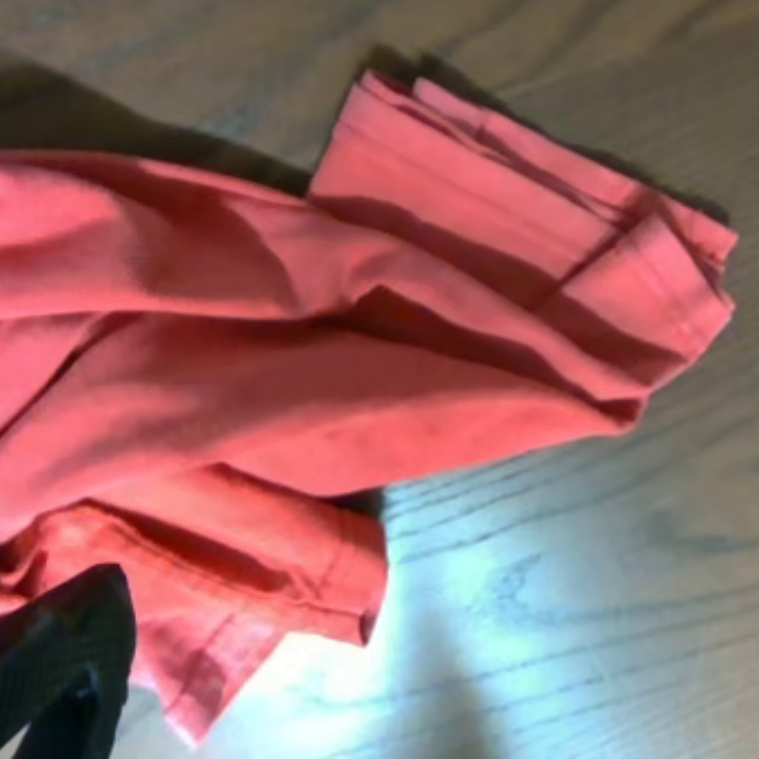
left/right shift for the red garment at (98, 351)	left by 10.6cm
